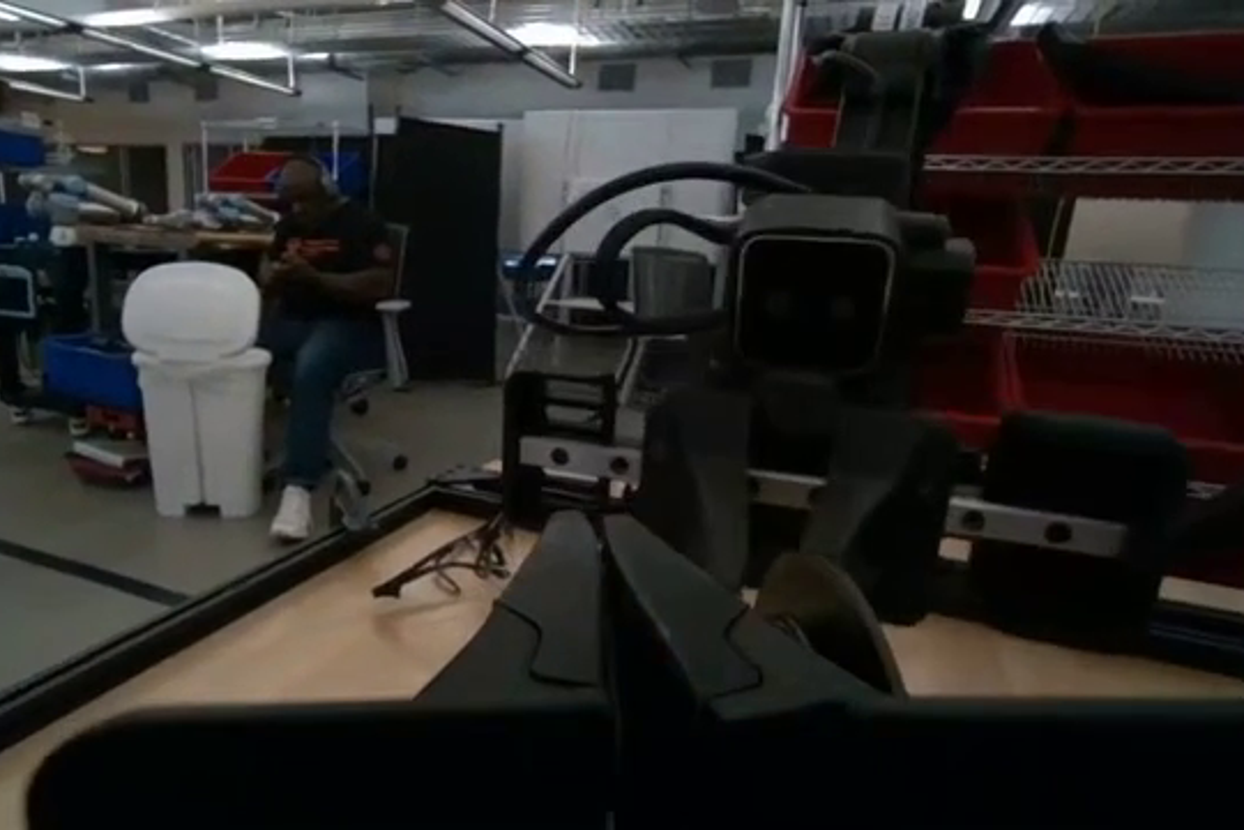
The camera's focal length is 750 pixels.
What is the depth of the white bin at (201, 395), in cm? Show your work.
Real size ~ 38.8 cm
Opposite edges: (149, 437), (262, 432)
Size in the image = sqrt((262 - 149)**2 + (437 - 432)**2) = 113 px
Distance = focal length * real size / size in the image = 750 * 38.8 / 113 = 257.5 cm
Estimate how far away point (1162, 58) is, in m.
1.429
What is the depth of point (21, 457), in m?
3.231
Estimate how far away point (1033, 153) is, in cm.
153.6
